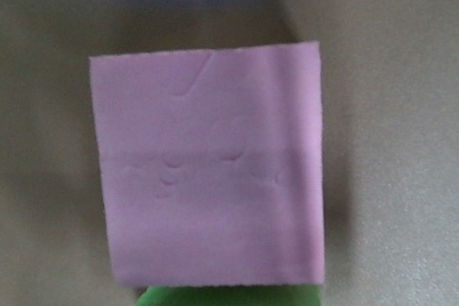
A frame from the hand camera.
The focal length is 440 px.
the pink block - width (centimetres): 6
